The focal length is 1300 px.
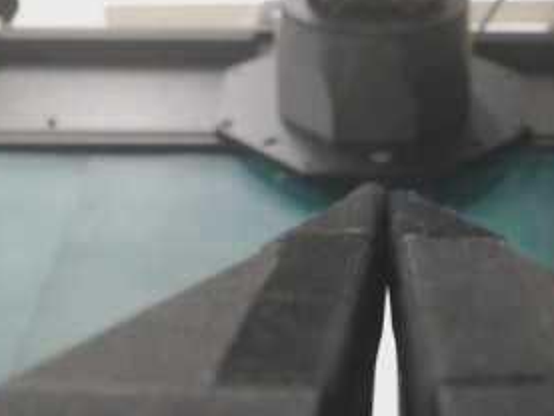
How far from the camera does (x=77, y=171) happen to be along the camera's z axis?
74.0cm

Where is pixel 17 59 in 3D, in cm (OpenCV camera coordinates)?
(-17.3, -9.9, 88.0)

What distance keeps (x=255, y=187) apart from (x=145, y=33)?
213 millimetres

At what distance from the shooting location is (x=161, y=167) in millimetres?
742

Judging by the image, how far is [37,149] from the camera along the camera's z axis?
761 mm

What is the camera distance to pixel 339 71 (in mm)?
677

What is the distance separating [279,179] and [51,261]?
0.14 m

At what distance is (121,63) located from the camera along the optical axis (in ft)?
2.86

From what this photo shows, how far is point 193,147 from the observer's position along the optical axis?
75.5cm

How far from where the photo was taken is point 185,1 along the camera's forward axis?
1257mm

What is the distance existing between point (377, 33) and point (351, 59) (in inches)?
0.83

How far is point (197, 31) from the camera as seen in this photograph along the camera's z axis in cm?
89.5

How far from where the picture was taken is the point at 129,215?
27.47 inches

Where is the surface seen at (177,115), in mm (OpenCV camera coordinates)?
(-61, -57, 805)

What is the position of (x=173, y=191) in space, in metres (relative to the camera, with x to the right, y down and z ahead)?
(-0.056, -0.009, 0.717)
